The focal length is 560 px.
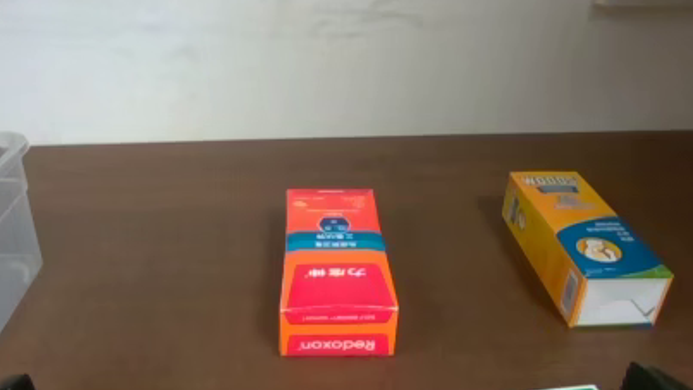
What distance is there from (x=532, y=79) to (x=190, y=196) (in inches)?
15.41

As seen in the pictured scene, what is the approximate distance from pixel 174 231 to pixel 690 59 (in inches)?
22.88

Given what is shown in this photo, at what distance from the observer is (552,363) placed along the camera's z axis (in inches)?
13.41

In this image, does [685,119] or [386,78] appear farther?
[685,119]

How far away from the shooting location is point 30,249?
388 millimetres

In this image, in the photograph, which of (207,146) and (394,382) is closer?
(394,382)

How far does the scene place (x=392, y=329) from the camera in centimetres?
33.0

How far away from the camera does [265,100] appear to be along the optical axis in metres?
0.608

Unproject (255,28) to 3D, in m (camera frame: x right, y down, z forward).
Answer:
(-0.094, -0.171, 0.569)

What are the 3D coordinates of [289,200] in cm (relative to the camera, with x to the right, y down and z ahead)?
(-4.3, 0.4, 42.2)

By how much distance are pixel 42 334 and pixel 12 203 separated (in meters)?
0.089

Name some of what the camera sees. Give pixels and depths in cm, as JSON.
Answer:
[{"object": "orange box", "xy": [339, 270], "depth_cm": 34.8}, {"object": "yellow box", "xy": [585, 248], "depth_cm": 37.4}]

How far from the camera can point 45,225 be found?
45.8cm

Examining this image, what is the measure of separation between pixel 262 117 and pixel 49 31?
234mm

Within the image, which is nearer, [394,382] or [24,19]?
[394,382]

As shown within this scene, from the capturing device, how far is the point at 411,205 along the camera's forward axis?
0.505 meters

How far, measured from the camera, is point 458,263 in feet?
1.404

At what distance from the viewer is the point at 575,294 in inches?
14.15
